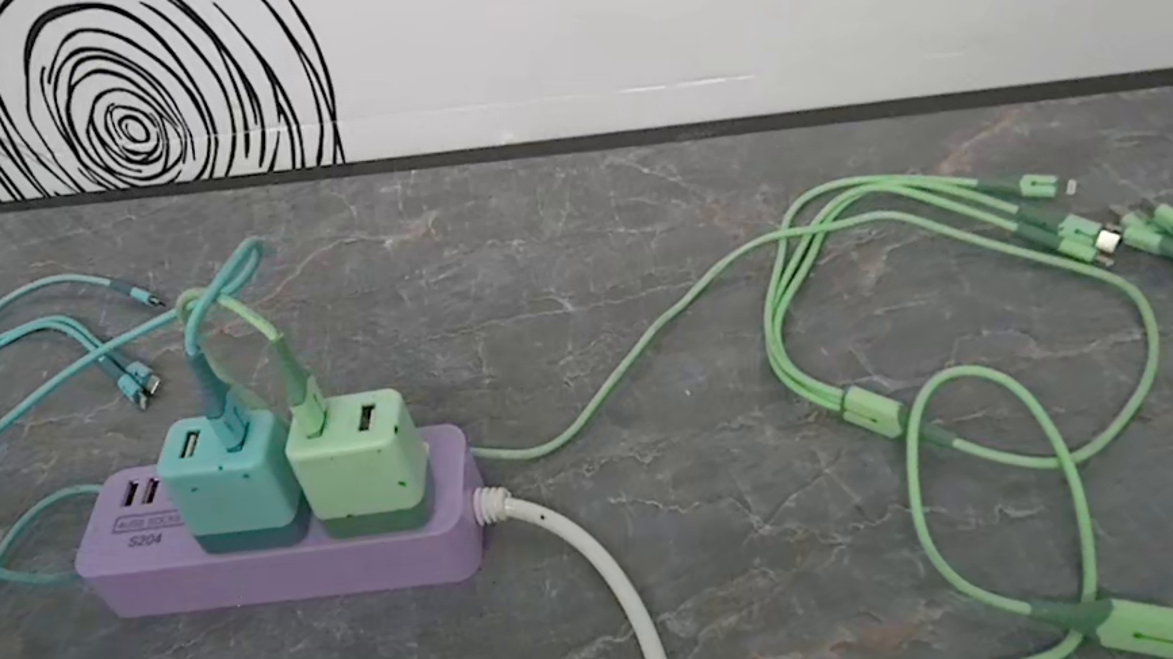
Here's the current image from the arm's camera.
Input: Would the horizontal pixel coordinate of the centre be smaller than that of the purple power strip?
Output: no
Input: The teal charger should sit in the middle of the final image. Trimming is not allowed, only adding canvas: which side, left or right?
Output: left
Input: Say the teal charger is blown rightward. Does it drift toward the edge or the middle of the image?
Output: the middle
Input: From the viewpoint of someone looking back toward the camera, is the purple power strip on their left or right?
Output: right
